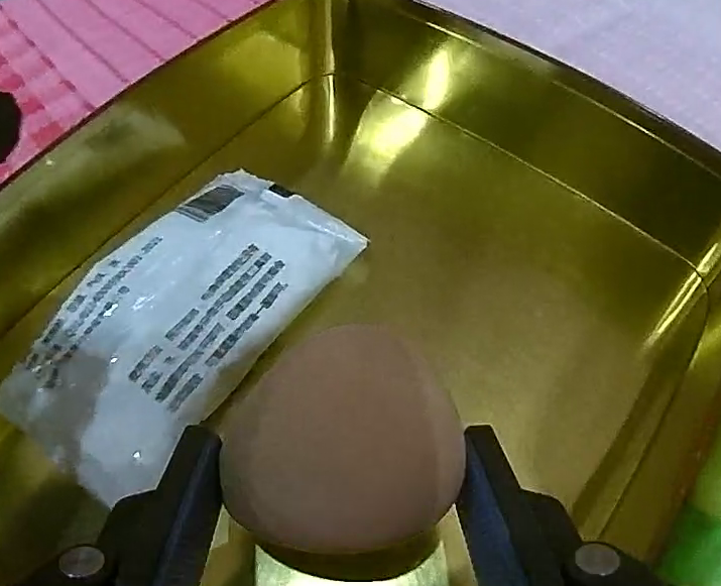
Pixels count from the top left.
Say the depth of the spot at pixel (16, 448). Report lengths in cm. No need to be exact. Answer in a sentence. The distance between the lens and the spot at pixel (16, 448) is 16 centimeters.
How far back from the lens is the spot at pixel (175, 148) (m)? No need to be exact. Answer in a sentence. The camera sees the spot at pixel (175, 148) at a depth of 0.20 meters.
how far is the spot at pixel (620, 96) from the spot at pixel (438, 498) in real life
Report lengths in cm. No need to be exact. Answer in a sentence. The segment joining the spot at pixel (438, 498) and the spot at pixel (620, 96) has a length of 14 centimeters.
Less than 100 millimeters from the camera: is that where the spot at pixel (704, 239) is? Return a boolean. False
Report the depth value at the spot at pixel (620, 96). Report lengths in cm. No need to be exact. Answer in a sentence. The distance from the camera to the spot at pixel (620, 96) is 17 centimeters.
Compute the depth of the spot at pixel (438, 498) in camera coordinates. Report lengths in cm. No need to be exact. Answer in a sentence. The spot at pixel (438, 498) is at a depth of 10 centimeters.
